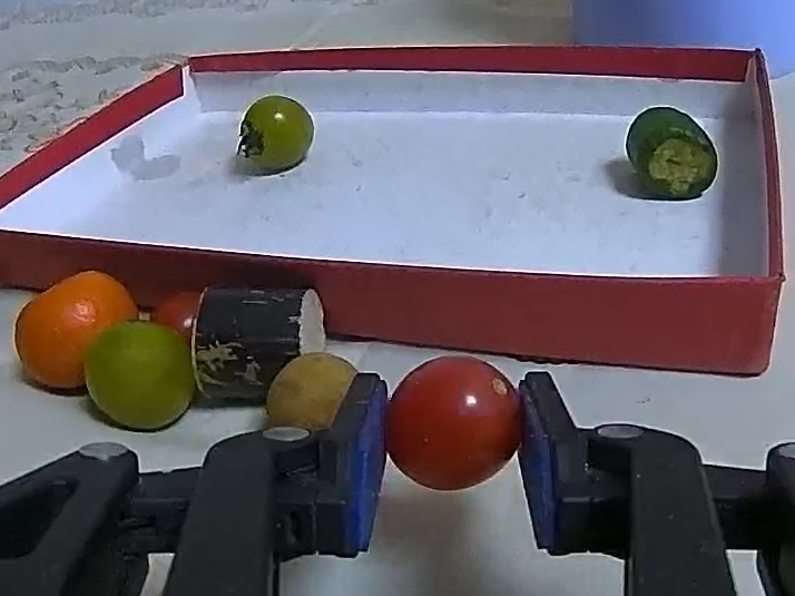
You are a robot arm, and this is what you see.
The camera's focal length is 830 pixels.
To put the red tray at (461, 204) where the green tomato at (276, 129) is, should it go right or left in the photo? left
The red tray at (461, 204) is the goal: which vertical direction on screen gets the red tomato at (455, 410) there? up
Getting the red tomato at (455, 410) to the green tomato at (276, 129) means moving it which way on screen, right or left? left
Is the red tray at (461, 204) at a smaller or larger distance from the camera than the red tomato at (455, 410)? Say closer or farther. farther
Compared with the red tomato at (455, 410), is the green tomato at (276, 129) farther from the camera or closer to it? farther
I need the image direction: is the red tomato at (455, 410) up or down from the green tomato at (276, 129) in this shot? down
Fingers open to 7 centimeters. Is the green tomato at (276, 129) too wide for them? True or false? false
